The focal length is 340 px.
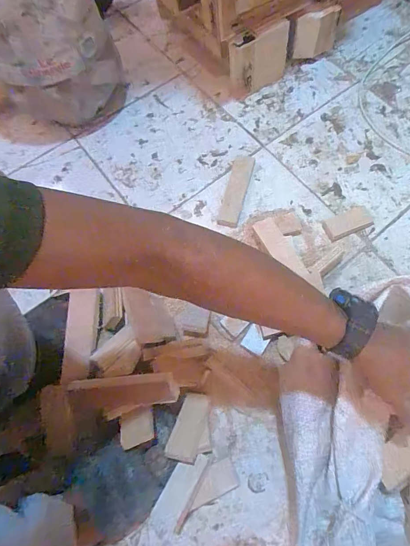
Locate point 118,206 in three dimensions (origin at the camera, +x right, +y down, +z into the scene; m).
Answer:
(-0.061, -0.053, 0.267)

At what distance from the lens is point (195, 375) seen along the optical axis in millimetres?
571

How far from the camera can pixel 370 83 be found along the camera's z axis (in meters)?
0.71

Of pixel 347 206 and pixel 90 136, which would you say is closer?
pixel 347 206

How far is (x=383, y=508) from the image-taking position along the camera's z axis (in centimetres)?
41.6

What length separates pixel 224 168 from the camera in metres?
0.70

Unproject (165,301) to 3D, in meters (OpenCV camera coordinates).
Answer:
(-0.058, 0.042, 0.599)

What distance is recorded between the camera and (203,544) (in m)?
0.52

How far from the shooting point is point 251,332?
1.871 feet

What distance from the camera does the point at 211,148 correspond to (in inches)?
28.27

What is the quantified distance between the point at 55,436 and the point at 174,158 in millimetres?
530

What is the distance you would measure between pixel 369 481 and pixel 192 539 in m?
0.27

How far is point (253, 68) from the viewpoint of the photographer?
0.70m

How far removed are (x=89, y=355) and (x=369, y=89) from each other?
78.9 cm

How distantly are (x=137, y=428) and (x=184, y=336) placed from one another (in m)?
0.14

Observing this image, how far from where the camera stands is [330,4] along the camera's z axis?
0.65 metres

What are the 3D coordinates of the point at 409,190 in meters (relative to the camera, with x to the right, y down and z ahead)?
(0.417, -0.169, 0.617)

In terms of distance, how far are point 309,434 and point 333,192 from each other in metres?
0.44

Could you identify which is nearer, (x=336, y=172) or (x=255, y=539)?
(x=255, y=539)

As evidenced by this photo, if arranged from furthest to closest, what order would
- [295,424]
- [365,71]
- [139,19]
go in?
[139,19] → [365,71] → [295,424]

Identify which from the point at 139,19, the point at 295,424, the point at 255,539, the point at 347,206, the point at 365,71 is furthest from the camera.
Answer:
the point at 139,19

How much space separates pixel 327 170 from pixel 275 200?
0.432 feet

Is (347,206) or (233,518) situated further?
(347,206)
